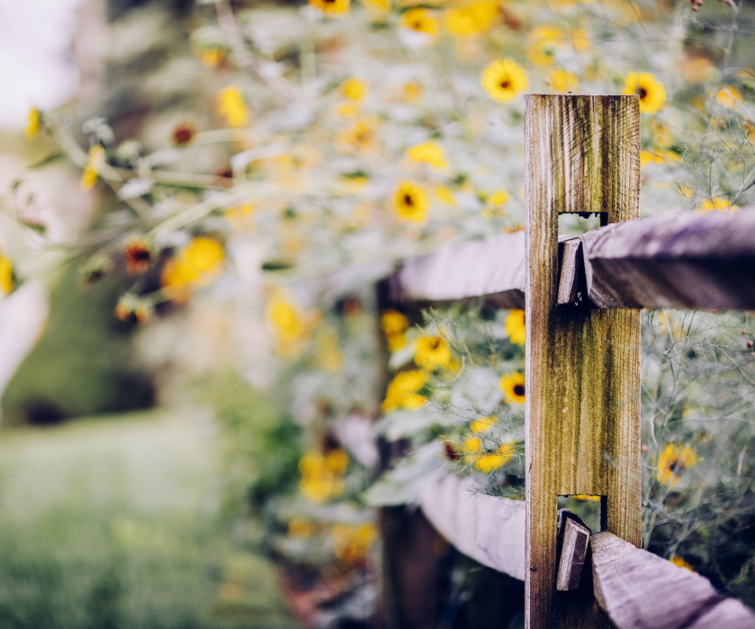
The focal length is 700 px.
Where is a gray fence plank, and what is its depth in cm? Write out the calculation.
Location: (477, 523)
Edges: (427, 487), (523, 557)
Size in the image = sqrt((523 - 427)^2 + (557 - 487)^2) = 119 px
True size: about 18.5 cm
Depth = focal length * true size / size in the image = 700 * 18.5 / 119 = 108.8 cm
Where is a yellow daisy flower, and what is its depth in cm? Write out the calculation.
Location: (487, 456)
Edges: (464, 453), (511, 457)
Size in the image = sqrt((511 - 464)^2 + (457 - 453)^2) = 47 px
True size: about 7.0 cm
Depth = focal length * true size / size in the image = 700 * 7.0 / 47 = 104.3 cm
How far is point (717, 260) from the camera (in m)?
0.690
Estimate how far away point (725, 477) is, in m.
1.132
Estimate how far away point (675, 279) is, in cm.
73.3
